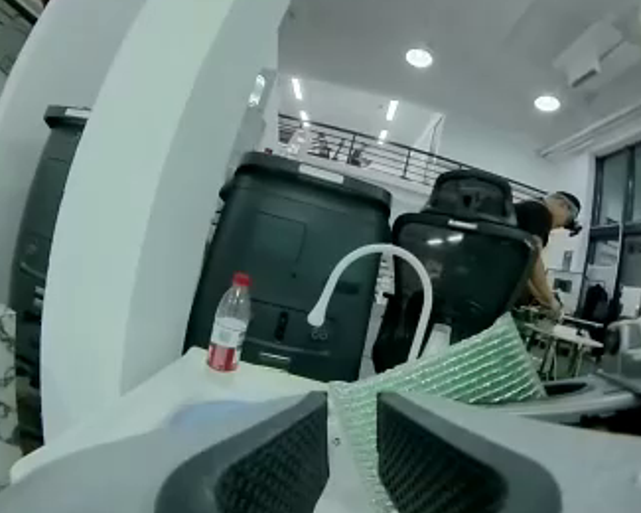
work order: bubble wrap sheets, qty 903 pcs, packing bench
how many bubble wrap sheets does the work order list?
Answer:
the work order lists 903 pcs of bubble wrap sheets.
Please determine how far apart the spot at pixel 454,366 and the point at 442,125 are. (in mm) No need to be exact. Tell me briefly.
Answer:
~6765 millimetres
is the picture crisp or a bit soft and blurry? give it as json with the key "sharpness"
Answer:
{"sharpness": "a bit soft and blurry"}
What distance separates the point at 160,133 from the point at 600,281, in mm? No need to be exact. Tell me briefly.
Answer:
Estimated: 6763 millimetres.
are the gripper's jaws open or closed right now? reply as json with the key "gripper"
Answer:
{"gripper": "open"}
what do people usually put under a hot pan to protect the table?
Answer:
a trivet or heat mat
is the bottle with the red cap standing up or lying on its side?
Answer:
standing upright
Say the depth of the point at 356,188. (in mm) No need to be exact. Tell me briefly.
Answer:
840 millimetres or so.
